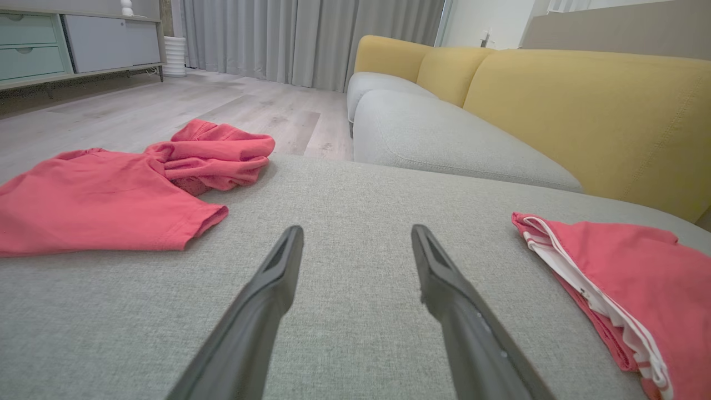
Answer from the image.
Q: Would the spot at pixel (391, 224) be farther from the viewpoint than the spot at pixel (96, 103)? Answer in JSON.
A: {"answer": false}
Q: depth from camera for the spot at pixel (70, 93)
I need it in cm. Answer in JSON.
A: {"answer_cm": 174}
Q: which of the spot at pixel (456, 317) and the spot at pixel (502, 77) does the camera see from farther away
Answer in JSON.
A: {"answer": "spot at pixel (502, 77)"}
